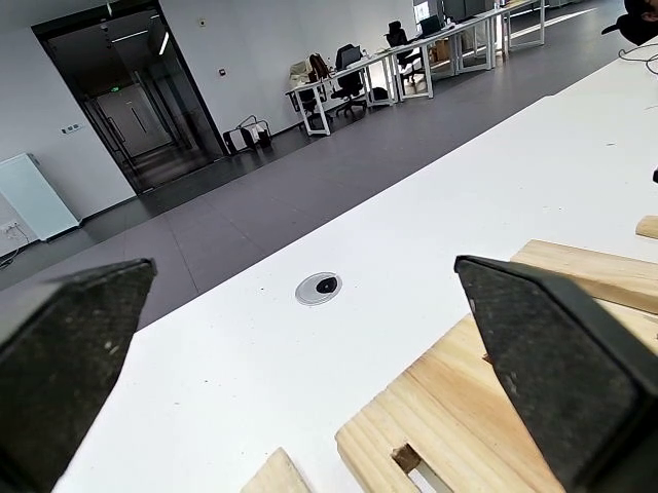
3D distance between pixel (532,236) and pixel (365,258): 0.199 metres
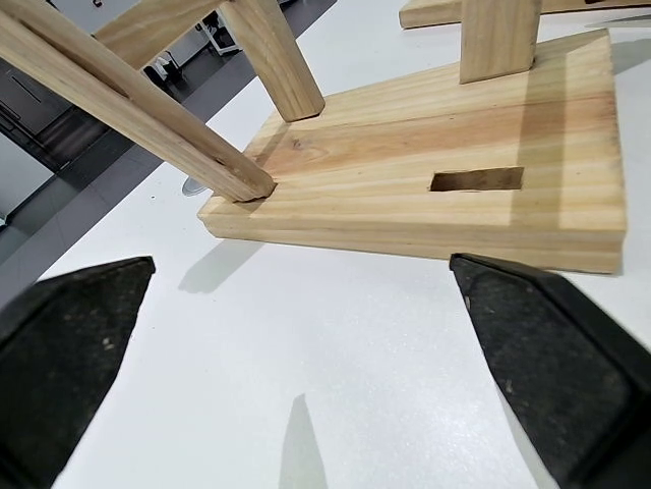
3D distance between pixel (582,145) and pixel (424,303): 0.088 metres
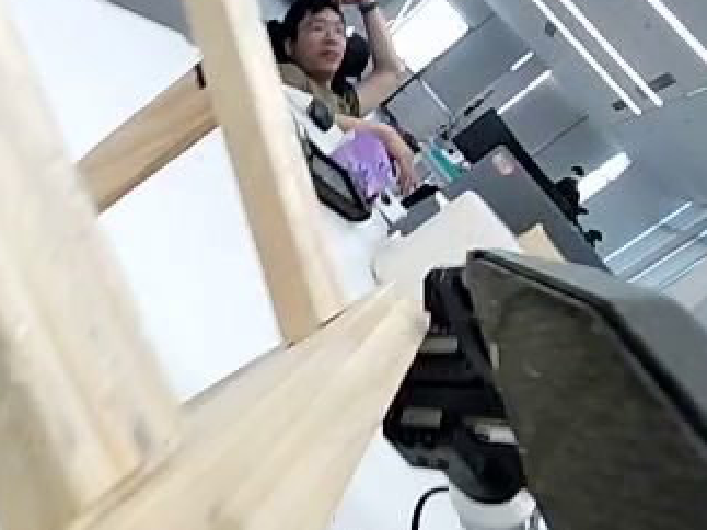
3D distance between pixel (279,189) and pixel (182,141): 0.046 metres
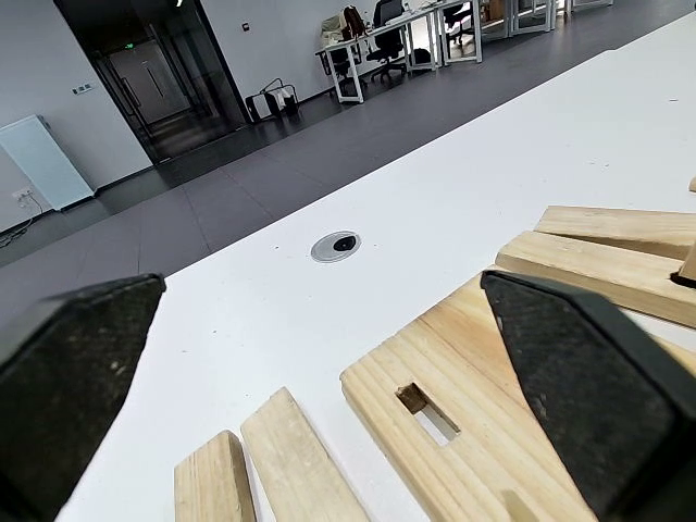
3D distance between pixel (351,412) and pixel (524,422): 0.101 metres
